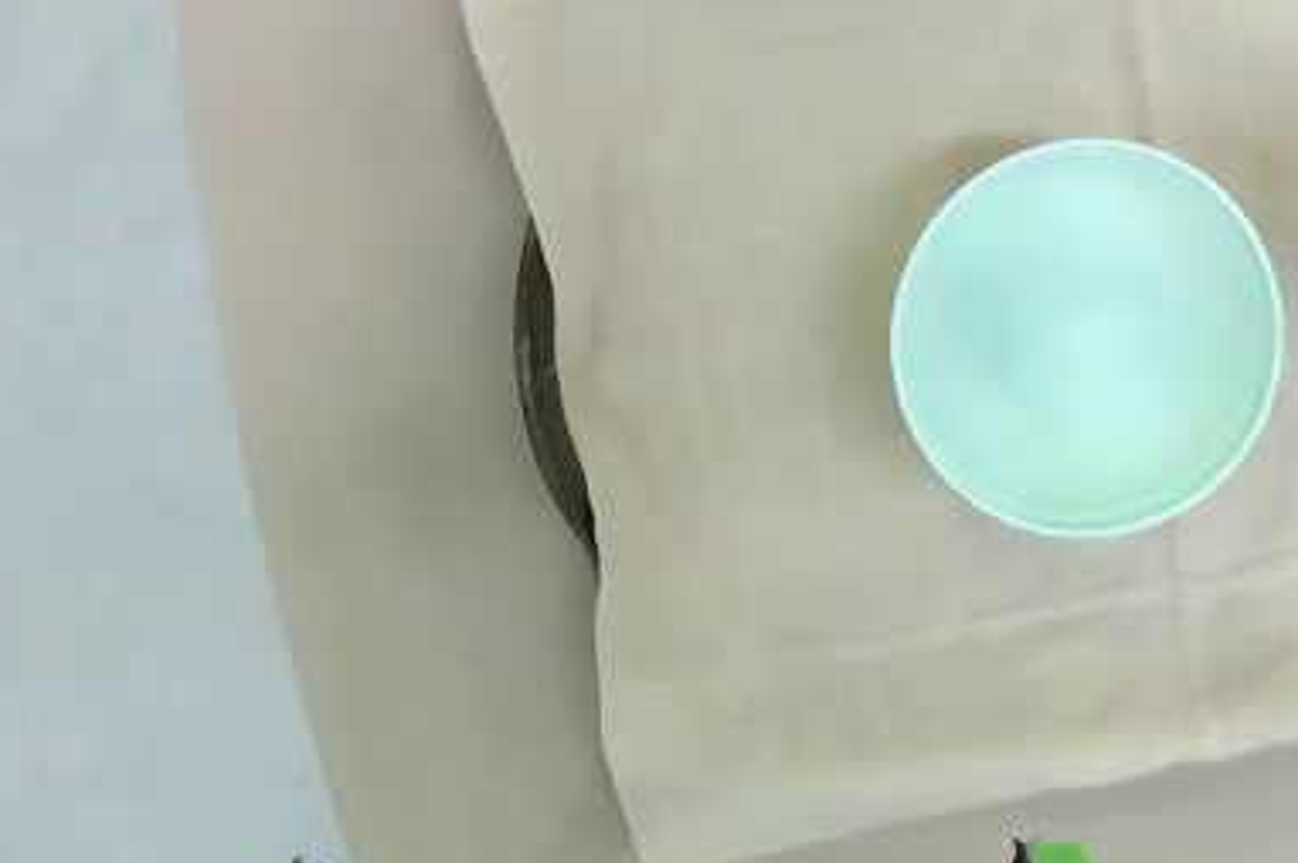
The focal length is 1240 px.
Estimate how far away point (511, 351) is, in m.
0.396
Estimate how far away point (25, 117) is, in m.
1.202
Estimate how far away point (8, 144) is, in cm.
121.0
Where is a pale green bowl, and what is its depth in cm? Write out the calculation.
Pixel: (1089, 304)
Opposite edges: (1087, 141), (1087, 535)
Size in pixels = 535 - 141 = 394 px
Real size ≈ 11.4 cm
Depth = focal length · real size / size in pixels = 1240 · 11.4 / 394 = 35.9 cm
